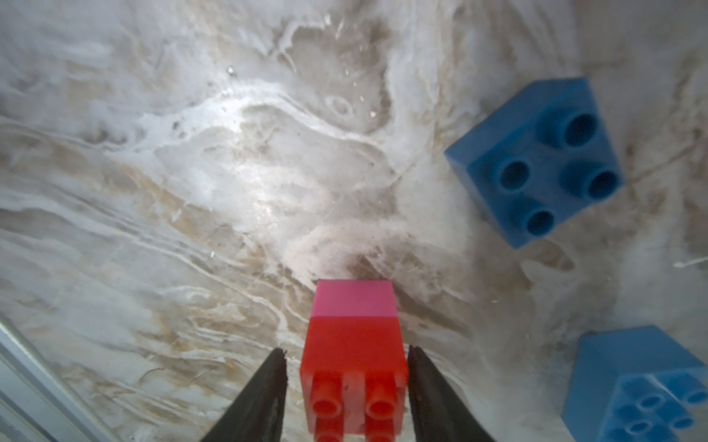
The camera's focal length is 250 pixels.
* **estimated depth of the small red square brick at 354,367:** 7.5 centimetres
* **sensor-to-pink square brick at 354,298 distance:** 9.7 centimetres
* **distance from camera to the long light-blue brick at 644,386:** 9.8 centimetres
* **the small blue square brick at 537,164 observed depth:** 6.5 centimetres
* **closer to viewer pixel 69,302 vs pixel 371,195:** Pixel 371,195
